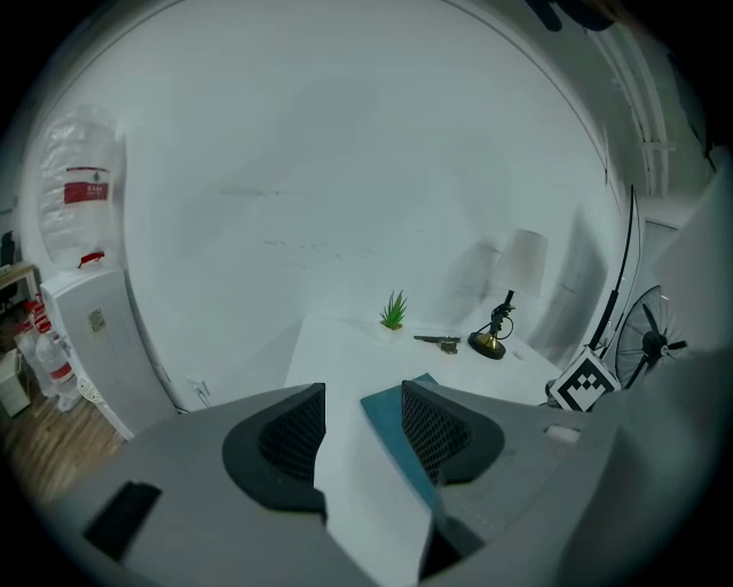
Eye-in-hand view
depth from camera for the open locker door I'd need a view that shows the open locker door, and this one doesn't.
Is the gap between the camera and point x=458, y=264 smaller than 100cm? yes
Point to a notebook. x=381, y=409
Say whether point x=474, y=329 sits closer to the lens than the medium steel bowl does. I can't see the medium steel bowl here.
